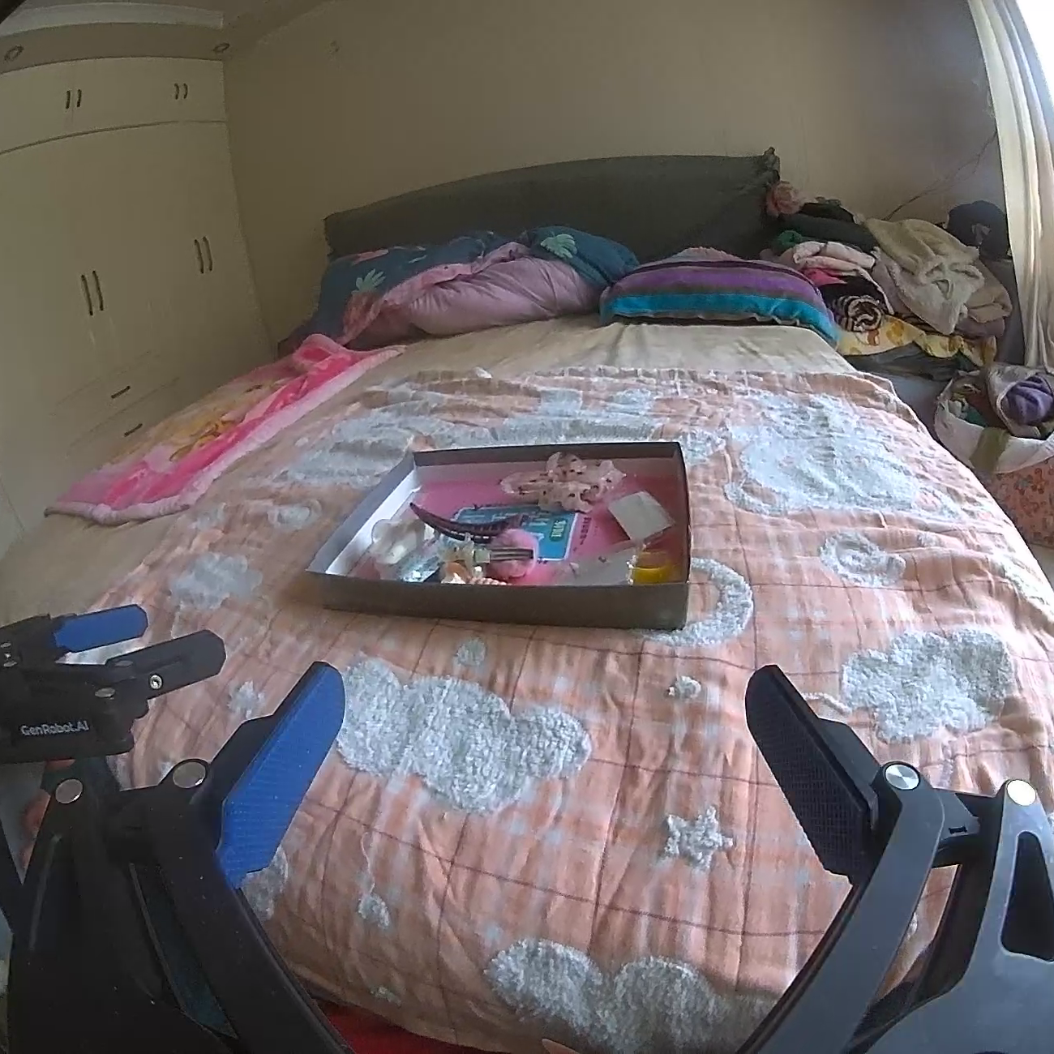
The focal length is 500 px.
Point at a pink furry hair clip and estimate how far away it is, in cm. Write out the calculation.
Pixel: (569, 485)
Edge pixels: (504, 479), (616, 484)
Apparent size = sqrt((616 - 504)^2 + (484 - 479)^2) = 112 px
Real size ≈ 10.7 cm
Depth = focal length * real size / apparent size = 500 * 10.7 / 112 = 47.8 cm
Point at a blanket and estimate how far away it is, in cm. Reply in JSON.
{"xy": [546, 829], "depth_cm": 22.6}
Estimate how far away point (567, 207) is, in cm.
181.1
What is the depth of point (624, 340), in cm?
106.6
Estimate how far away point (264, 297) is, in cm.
245.6
